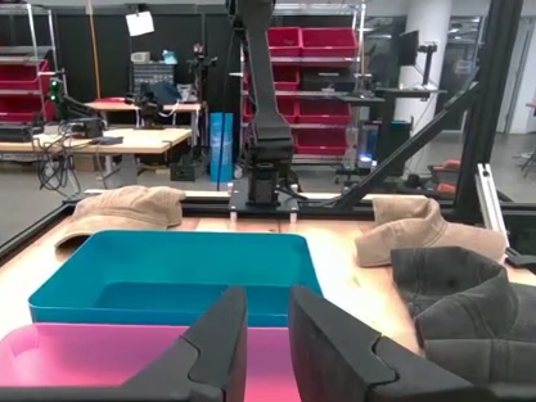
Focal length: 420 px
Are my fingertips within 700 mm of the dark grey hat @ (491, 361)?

yep

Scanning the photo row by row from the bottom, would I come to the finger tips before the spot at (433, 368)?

nope

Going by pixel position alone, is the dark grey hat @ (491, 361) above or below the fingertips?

below

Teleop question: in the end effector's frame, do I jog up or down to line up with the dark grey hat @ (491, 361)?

down

